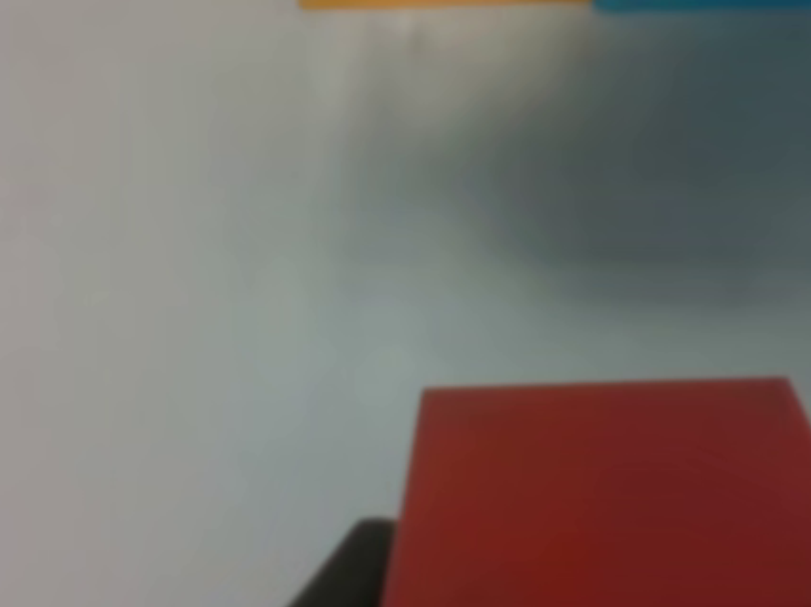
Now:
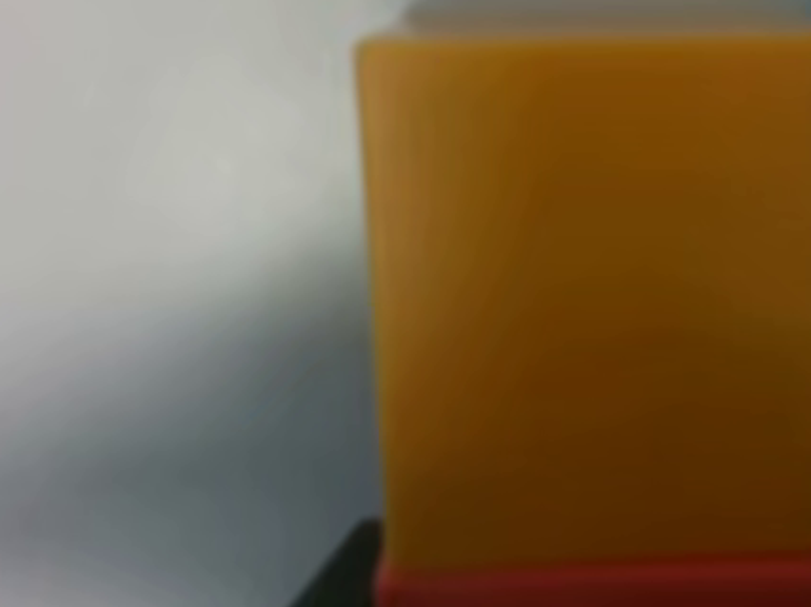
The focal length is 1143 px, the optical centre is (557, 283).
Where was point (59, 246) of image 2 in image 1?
out of view
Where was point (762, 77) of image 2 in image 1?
out of view
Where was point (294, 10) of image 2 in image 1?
out of view
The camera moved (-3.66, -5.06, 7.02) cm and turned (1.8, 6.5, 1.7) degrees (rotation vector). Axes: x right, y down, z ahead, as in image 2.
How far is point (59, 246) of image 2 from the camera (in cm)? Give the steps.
In image 1: out of view, so can't triangulate
Estimated depth ≈ 11.6 cm
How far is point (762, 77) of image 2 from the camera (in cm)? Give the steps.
In image 1: out of view, so can't triangulate
Estimated depth ≈ 8.6 cm
